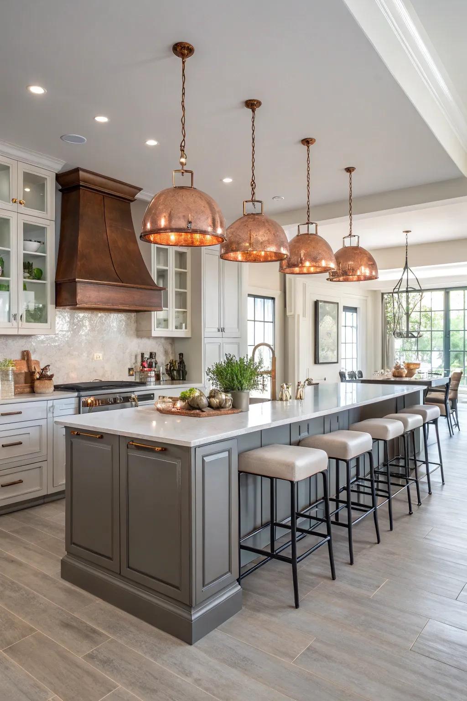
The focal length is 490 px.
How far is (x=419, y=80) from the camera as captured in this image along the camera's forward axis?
133 inches

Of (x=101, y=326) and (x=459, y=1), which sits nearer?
(x=459, y=1)

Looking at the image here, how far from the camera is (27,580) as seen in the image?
9.24ft

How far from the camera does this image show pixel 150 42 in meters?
2.67

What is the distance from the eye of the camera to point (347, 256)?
13.7ft

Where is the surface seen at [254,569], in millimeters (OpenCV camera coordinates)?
(115, 1211, 2688)

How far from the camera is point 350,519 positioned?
3.04 metres

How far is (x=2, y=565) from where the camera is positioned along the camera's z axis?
3.02m

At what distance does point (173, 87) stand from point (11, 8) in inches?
40.1

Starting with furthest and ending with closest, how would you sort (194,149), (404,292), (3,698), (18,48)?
(404,292) > (194,149) > (18,48) > (3,698)

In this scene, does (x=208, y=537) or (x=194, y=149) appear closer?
(x=208, y=537)

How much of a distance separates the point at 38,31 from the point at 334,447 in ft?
9.60

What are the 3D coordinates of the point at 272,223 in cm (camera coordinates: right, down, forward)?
(25, -81, 311)

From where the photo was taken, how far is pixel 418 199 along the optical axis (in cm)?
506

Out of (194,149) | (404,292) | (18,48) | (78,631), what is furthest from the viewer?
(404,292)

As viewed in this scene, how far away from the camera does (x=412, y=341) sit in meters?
11.6

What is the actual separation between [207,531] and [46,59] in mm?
2774

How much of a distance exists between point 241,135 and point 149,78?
102cm

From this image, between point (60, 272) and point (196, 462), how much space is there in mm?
3003

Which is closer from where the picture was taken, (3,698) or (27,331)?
(3,698)

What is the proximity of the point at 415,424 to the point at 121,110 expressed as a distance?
11.5 feet

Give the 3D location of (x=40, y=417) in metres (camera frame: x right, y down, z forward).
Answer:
(-1.63, 0.57, 4.10)

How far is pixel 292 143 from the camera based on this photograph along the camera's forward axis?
398 centimetres
